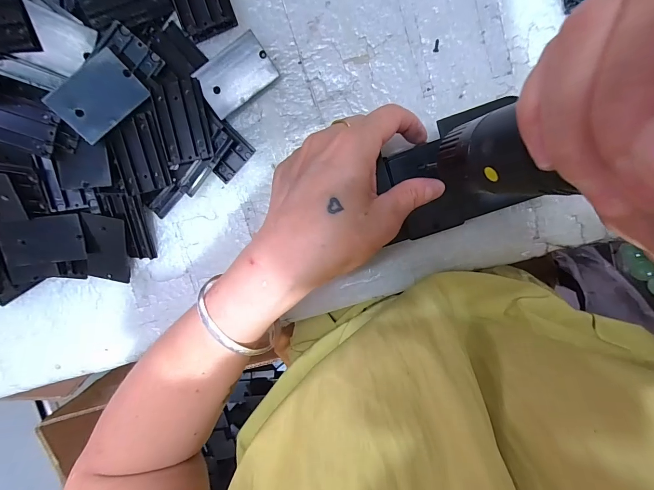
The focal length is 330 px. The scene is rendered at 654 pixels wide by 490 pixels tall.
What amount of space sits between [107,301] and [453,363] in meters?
0.276

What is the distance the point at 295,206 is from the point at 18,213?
0.738ft

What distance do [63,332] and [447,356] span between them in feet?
1.041

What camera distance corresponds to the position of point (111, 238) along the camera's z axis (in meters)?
0.257

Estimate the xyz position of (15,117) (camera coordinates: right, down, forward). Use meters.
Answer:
(-0.215, -0.088, 0.224)

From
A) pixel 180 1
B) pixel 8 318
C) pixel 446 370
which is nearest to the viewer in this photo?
pixel 446 370

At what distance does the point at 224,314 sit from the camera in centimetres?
17.7

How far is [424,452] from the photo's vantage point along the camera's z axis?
126 mm

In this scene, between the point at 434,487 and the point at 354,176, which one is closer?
the point at 434,487

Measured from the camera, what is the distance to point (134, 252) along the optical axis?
26.2cm

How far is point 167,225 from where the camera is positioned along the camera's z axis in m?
0.265

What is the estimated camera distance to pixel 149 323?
0.276 m

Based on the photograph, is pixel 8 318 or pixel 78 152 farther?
pixel 8 318

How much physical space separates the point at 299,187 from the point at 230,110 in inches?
4.34

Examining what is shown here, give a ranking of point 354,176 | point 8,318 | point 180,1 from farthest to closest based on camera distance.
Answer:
point 8,318 > point 180,1 > point 354,176

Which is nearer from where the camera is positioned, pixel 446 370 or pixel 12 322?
pixel 446 370

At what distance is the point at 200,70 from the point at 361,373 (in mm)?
231

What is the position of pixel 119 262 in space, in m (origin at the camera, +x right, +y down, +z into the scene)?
(-0.169, 0.014, 0.266)

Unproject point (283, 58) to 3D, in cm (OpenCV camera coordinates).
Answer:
(-3.2, -13.8, 23.9)

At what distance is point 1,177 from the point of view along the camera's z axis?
23.0 cm

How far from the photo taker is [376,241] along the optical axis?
17.8cm

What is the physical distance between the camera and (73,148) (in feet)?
0.765

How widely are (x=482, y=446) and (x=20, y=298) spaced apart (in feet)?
1.202
